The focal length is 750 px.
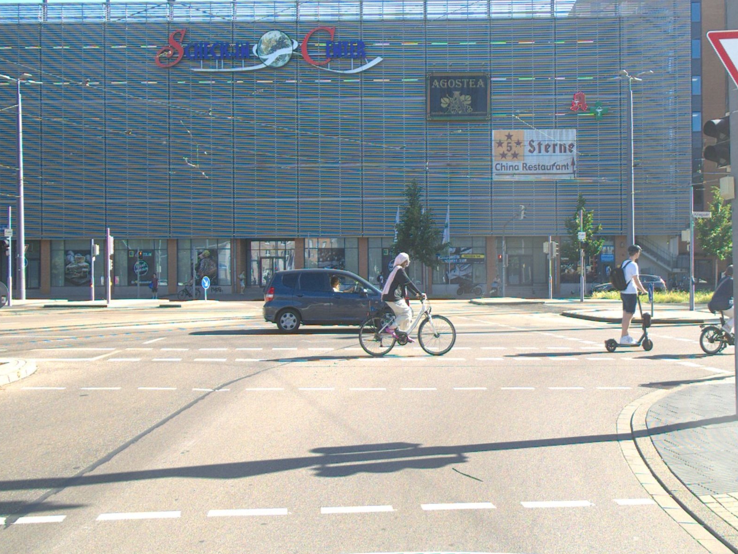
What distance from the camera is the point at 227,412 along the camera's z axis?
8.35 m

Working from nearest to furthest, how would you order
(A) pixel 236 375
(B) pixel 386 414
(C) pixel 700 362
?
(B) pixel 386 414 < (A) pixel 236 375 < (C) pixel 700 362

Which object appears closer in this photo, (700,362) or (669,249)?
(700,362)

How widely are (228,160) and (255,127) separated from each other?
3435 millimetres

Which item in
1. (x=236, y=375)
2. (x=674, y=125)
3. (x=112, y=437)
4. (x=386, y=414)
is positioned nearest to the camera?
(x=112, y=437)

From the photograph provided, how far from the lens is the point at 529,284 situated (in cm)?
6437

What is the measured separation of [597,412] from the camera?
8531 mm

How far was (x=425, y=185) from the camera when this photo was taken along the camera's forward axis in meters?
62.4

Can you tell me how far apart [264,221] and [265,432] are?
186ft

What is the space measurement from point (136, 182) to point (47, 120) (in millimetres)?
9363

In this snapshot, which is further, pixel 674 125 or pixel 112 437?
pixel 674 125

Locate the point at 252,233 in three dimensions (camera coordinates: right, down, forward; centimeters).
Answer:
(-969, -347, 6342)

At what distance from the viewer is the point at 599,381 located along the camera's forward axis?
424 inches

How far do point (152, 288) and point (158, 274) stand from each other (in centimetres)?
937

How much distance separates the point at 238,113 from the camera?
2496 inches

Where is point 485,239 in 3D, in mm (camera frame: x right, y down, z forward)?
(9777, -2973, 62640)

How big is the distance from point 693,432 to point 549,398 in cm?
237

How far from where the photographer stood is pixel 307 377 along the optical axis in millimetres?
10956

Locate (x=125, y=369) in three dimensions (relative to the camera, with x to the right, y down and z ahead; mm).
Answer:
(-3713, 1342, 11662)

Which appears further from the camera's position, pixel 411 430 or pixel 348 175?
pixel 348 175

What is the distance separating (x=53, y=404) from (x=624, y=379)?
7729mm

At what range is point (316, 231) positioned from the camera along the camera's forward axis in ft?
206

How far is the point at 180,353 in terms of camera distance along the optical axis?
45.8 feet
